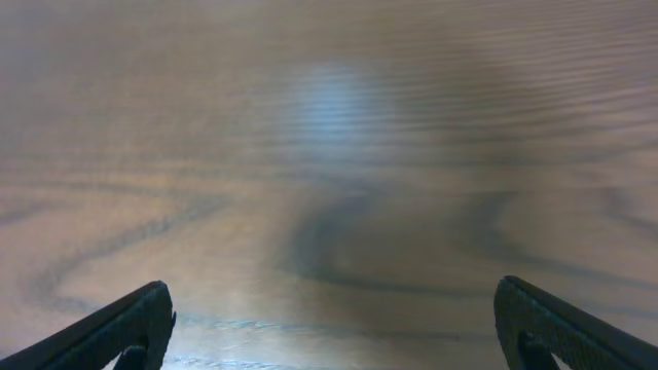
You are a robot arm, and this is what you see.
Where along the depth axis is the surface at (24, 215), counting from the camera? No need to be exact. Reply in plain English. It's about 8 inches away.
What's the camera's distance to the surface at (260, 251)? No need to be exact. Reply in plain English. 7 inches or so.
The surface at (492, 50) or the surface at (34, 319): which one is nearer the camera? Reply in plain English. It's the surface at (34, 319).
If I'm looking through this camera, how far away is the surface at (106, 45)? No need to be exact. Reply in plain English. Roughly 9 inches.
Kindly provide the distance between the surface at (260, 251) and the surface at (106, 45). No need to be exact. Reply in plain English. About 7 inches.
